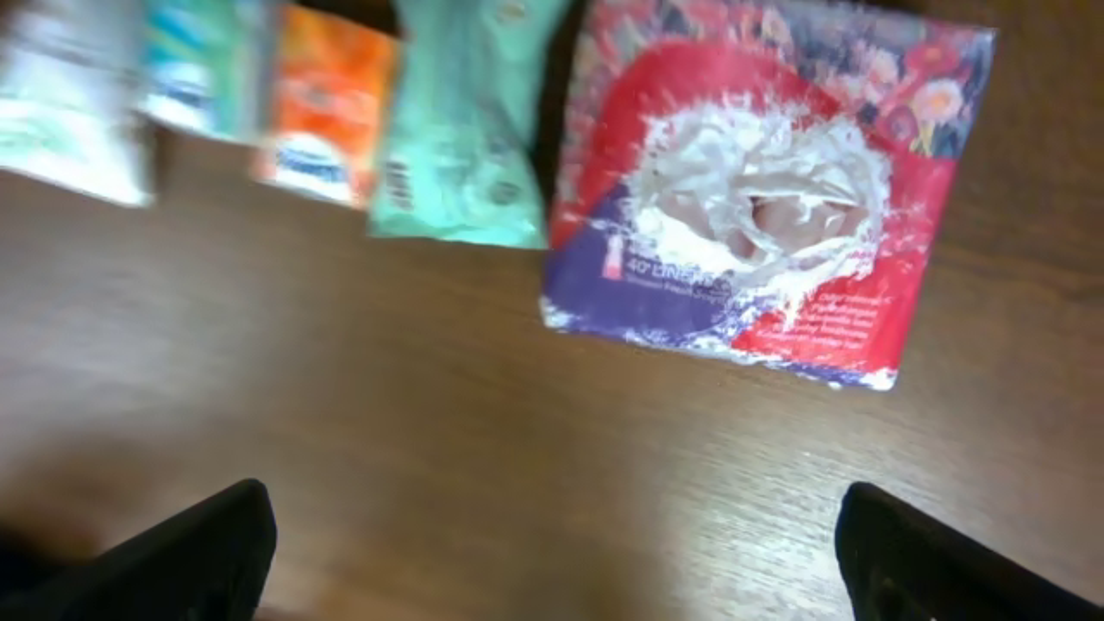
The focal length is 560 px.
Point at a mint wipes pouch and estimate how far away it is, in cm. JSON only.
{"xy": [457, 195], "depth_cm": 22.2}
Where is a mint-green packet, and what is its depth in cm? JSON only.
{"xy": [209, 54], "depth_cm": 23.1}
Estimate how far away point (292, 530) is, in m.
0.33
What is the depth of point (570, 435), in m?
0.28
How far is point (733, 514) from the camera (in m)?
0.28
